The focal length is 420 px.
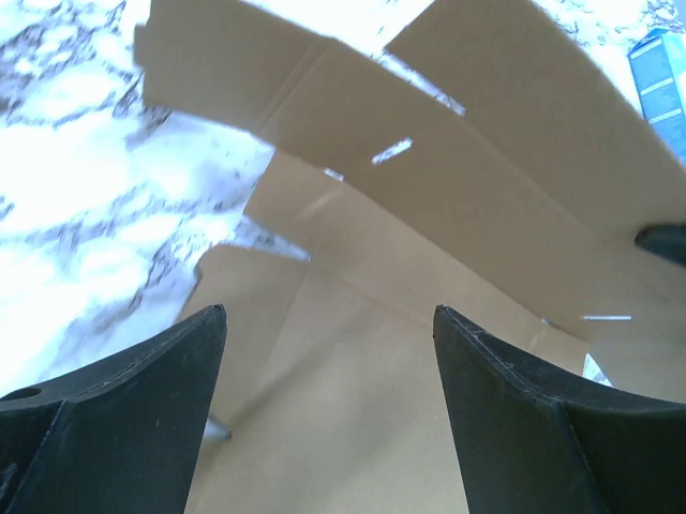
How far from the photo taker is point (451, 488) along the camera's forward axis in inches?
9.37

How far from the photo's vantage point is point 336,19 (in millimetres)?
245

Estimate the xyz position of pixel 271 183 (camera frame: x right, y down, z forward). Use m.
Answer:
(-0.037, -0.039, 0.211)

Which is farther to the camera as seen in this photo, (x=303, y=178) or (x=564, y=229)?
(x=303, y=178)

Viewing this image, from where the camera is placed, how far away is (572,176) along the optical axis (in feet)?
0.50

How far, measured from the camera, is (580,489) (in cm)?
6.0

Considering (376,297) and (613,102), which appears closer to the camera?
(613,102)

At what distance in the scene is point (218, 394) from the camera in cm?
18.4

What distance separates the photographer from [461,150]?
164mm

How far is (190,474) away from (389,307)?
0.14m

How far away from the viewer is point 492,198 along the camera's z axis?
0.608 ft

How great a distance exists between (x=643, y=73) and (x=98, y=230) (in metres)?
0.49

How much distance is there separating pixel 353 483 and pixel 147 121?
0.20m

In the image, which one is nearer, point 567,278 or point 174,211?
point 174,211

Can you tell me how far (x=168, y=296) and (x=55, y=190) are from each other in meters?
0.06

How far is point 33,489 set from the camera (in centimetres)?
6.2

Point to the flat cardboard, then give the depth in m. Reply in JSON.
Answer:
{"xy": [429, 214], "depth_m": 0.224}

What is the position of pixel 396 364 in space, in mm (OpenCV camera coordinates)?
(28, 56, 231)
